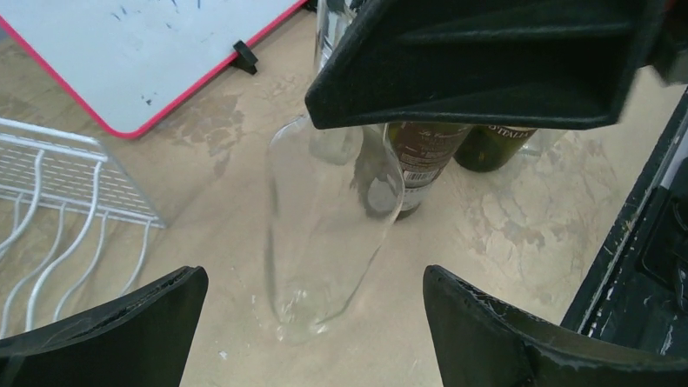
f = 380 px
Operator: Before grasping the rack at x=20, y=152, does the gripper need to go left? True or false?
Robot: True
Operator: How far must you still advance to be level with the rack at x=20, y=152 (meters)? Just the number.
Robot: 0.137
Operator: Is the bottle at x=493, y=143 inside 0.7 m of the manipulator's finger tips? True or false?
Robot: True
